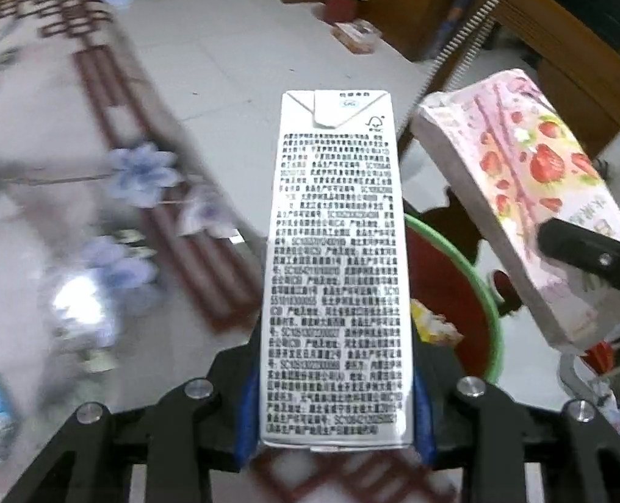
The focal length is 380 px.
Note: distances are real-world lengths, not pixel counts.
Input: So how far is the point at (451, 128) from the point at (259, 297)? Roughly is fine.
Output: Just about 6 inches.
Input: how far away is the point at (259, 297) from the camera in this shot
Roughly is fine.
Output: Its depth is about 9 inches.
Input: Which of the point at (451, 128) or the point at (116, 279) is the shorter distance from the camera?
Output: Going with the point at (451, 128).
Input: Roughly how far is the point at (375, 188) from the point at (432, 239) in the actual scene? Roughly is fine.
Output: Just about 13 inches.
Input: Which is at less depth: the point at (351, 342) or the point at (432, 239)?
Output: Looks like the point at (351, 342).
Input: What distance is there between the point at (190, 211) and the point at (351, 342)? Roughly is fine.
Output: Just about 8 inches.
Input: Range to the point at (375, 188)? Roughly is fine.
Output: The camera is 4 inches from the point at (375, 188).
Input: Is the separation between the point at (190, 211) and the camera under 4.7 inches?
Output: No
